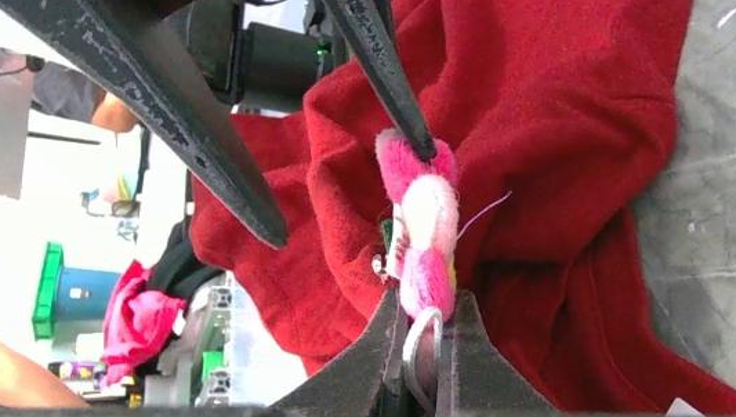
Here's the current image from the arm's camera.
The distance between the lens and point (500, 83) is 0.219 m.
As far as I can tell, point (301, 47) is 0.463 m from the camera.
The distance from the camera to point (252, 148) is 0.413 m.
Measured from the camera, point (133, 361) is 1.050 m away.
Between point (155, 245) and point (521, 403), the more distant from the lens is point (155, 245).
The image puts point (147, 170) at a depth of 3.054 m.
